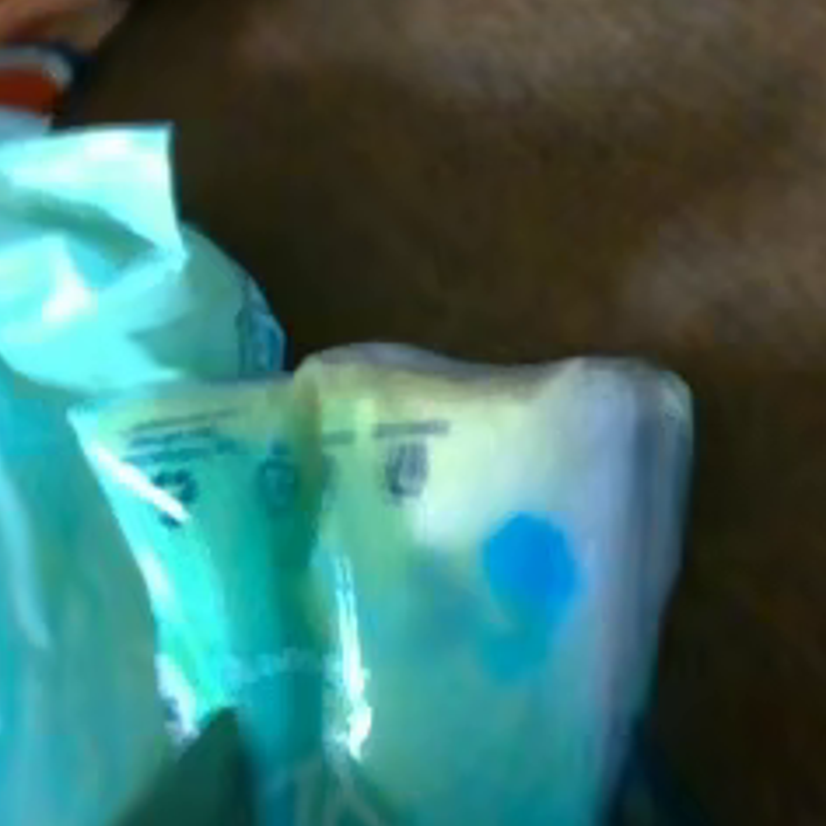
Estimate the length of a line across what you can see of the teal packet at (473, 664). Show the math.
Physical size ≈ 3.6 cm
Endpoints: (159, 664), (652, 664)
Size in the image = 652 - 159 = 493 px
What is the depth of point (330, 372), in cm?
8.2
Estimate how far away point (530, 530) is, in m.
0.074
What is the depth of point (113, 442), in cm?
8.2
